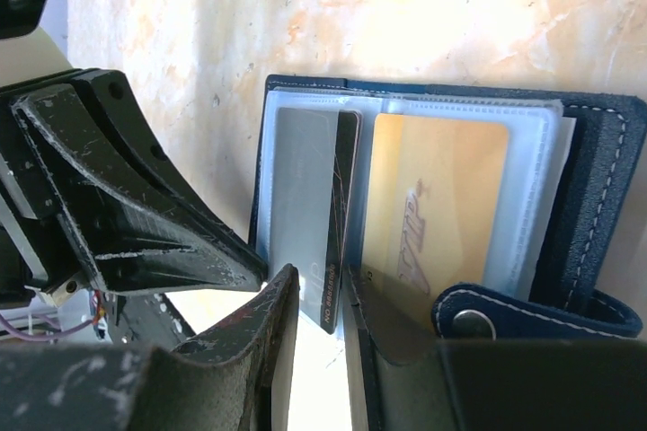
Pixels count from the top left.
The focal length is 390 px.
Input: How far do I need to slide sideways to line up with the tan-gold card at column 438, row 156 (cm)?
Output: Right: 3.5 centimetres.
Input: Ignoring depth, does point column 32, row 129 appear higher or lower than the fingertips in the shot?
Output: Higher.
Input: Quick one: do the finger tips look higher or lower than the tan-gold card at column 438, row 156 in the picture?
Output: Lower.
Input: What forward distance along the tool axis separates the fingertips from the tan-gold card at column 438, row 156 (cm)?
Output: About 0.6 centimetres.
